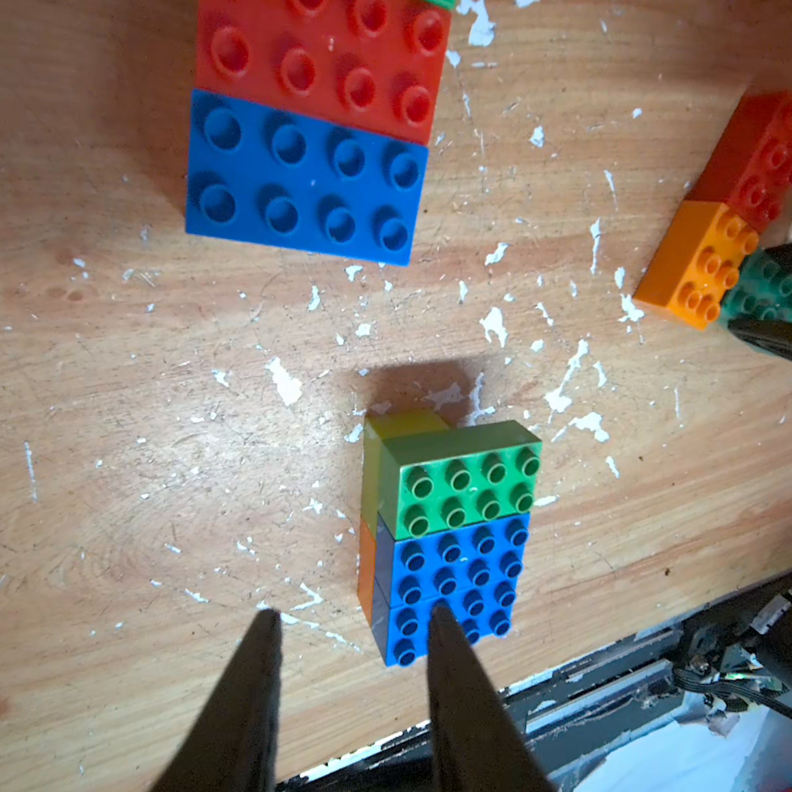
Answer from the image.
- Viewing this image upside down (turned, not mirrored), which side of the orange brick at pixel (708,242) is the dark green lego brick at pixel (458,478) on, left or right?
- Right
- Which side of the orange brick at pixel (708,242) do I nudge, left or right, so it ends up farther from the middle of the image?
- Left
